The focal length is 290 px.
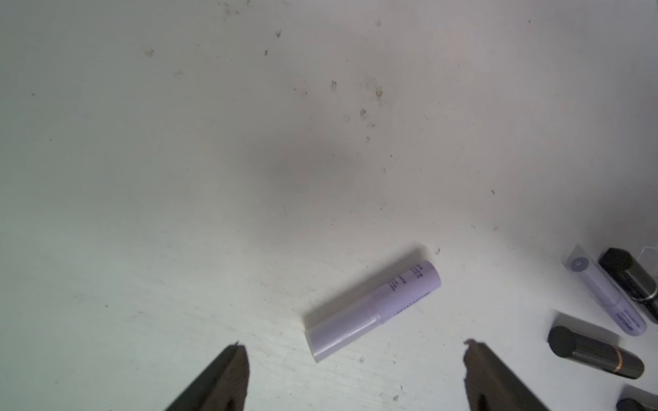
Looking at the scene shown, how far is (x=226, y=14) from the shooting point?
0.151 meters

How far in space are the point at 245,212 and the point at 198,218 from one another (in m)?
0.022

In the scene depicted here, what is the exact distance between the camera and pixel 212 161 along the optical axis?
6.12 inches

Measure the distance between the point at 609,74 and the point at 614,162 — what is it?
0.064 metres

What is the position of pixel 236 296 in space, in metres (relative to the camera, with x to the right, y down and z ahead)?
(-0.047, 0.045, 0.163)

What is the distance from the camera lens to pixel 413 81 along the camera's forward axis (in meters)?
0.172

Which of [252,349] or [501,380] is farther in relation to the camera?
[252,349]

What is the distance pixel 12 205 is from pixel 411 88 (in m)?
0.200

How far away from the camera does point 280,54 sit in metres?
0.157

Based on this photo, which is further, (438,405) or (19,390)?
(438,405)

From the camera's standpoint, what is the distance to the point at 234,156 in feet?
0.515

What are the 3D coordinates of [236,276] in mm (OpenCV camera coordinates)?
(-47, 34, 162)

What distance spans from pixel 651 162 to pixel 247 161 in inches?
12.40

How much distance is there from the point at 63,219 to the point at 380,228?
0.502 feet

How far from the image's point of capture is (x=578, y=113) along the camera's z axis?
0.198 metres

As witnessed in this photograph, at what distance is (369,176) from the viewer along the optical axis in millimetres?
171

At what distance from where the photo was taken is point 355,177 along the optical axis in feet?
0.557

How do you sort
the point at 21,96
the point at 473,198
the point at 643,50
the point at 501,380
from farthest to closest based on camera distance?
1. the point at 643,50
2. the point at 473,198
3. the point at 21,96
4. the point at 501,380

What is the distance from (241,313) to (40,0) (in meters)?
0.161

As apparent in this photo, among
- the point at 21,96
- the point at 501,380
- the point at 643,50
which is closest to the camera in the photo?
the point at 501,380

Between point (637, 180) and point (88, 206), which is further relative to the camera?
point (637, 180)

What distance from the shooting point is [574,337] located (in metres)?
0.192

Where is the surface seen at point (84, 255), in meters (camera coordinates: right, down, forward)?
(-0.111, 0.021, 0.149)
